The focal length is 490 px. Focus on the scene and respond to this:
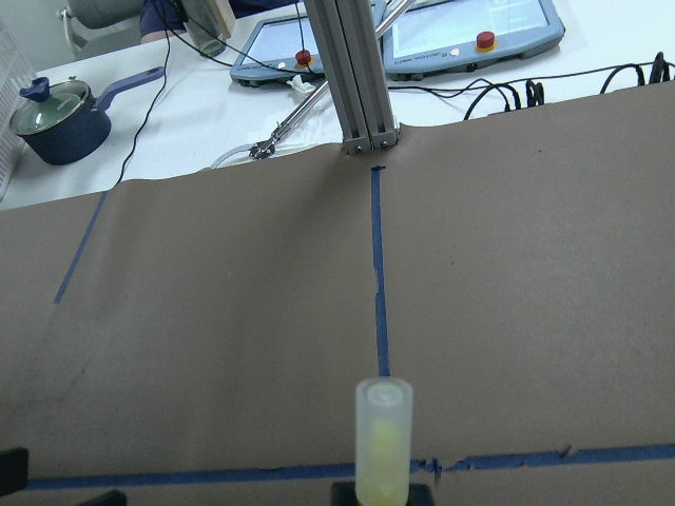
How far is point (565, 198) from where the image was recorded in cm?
49.5

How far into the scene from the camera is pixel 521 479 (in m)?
0.35

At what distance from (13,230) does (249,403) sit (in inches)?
20.17

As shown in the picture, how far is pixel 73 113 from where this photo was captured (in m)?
0.93

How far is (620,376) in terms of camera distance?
0.38 meters

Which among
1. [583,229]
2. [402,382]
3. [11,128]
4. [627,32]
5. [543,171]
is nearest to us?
[402,382]

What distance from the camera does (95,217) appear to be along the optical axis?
68.2cm

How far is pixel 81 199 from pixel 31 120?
0.35 metres

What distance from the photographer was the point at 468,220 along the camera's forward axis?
1.674ft

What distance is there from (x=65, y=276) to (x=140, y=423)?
263mm

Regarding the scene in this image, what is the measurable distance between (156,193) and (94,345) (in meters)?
0.23

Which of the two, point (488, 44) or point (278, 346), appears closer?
point (278, 346)

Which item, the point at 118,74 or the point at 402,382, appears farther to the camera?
the point at 118,74

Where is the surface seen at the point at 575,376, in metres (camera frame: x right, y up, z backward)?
(0.188, -0.100, -0.387)

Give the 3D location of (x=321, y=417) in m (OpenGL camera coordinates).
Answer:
(-0.015, -0.144, -0.420)

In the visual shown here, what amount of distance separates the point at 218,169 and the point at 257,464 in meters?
0.41

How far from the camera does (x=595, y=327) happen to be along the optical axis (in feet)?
1.34

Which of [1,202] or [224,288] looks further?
[1,202]

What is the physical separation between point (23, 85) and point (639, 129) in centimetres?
115.6

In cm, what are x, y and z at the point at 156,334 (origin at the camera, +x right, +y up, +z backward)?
(-19.6, -9.0, -52.6)

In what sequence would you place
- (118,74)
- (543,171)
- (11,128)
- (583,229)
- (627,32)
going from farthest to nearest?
1. (118,74)
2. (11,128)
3. (627,32)
4. (543,171)
5. (583,229)

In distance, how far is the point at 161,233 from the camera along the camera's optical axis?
625 mm

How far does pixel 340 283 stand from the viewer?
1.652 ft
